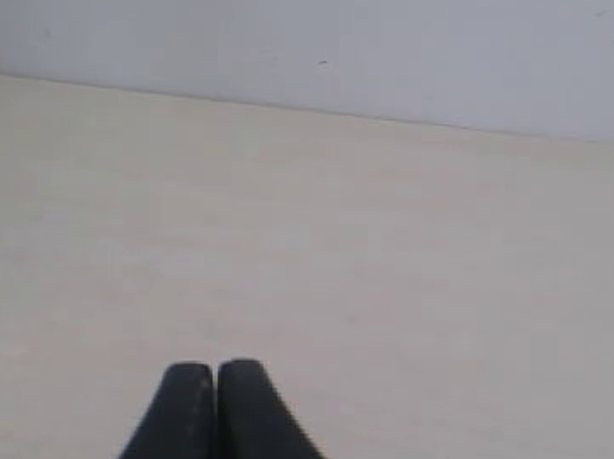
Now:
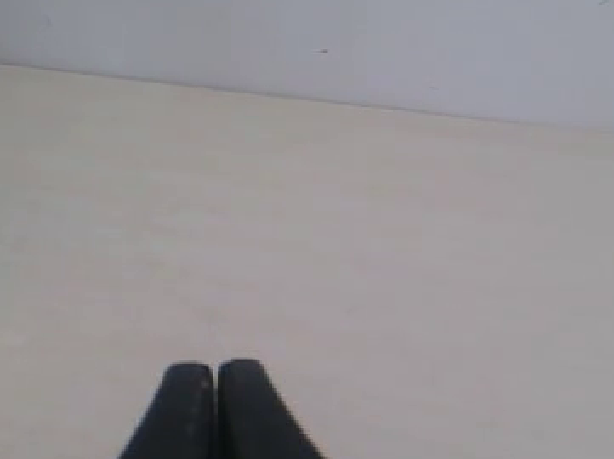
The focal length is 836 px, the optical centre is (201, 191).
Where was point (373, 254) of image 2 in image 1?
[372, 265]
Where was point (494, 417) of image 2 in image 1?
[492, 428]
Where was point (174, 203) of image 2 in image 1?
[173, 214]
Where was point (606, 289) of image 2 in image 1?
[604, 300]
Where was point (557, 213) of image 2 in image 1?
[555, 224]
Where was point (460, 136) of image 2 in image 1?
[458, 147]
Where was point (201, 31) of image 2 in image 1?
[200, 42]
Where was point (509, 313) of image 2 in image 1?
[507, 324]
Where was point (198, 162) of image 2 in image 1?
[197, 173]
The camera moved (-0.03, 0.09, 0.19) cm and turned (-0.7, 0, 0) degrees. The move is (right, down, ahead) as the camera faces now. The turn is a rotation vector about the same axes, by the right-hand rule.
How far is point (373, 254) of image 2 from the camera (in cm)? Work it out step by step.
In image 1: (372, 265)
Lens distortion: small
Without the rotation = (372, 265) rotated by (0.7, 0, 0) degrees = (372, 255)
Shift in x = 372 - 373 = -1 px, too small to triangulate
Depth by eye ≈ 50.1 cm
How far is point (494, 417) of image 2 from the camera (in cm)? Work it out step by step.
In image 1: (492, 428)
Lens distortion: small
Without the rotation = (492, 428) rotated by (0.7, 0, 0) degrees = (491, 417)
Shift in x = 491 - 494 = -3 px, too small to triangulate
Depth by eye ≈ 38.6 cm
